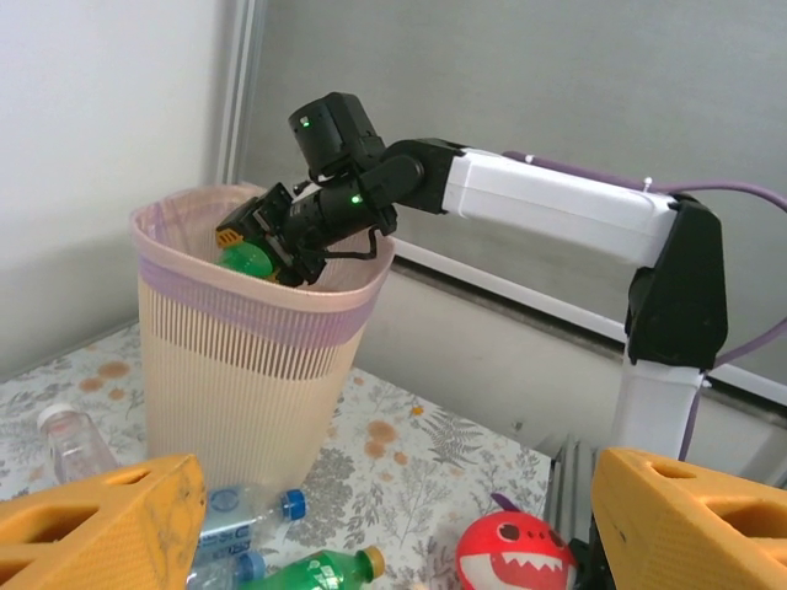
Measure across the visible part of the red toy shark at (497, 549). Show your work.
True span ≈ 11.8 cm
Edges: (456, 549), (568, 549)
Span in the image = 568 - 456 = 112 px
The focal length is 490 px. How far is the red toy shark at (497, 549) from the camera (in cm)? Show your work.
Distance = focal length × true span / span in the image = 490 × 11.8 / 112 = 51.6 cm
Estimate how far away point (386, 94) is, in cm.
80.3
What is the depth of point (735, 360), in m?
0.75
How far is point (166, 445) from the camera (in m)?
0.54
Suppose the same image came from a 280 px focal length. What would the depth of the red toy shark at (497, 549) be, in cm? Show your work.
Distance = focal length × true span / span in the image = 280 × 11.8 / 112 = 29.5 cm
